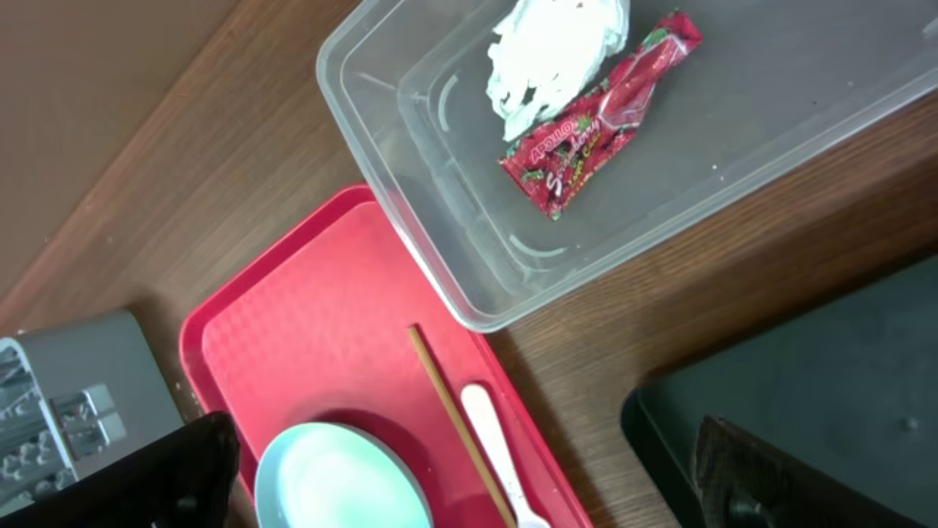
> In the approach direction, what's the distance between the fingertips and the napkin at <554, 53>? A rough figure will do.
0.24 m.
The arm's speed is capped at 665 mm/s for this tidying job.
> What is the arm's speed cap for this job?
The arm's speed is capped at 665 mm/s.
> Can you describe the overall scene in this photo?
A wooden surface holds a clear plastic container with a red wrapper and a crumpled white item inside, next to a red tray carrying a pale round dish, a thin brown stick and a white utensil. A grey object with openings sits at the left, and a large dark object sits at the lower right. Dark gripper fingers show at the bottom edges.
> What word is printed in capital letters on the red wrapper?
APOLLO
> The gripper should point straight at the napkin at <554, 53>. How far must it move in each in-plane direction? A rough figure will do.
Right by 0.05 m; up by 0.07 m.
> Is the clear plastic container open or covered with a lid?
Open, with no lid on
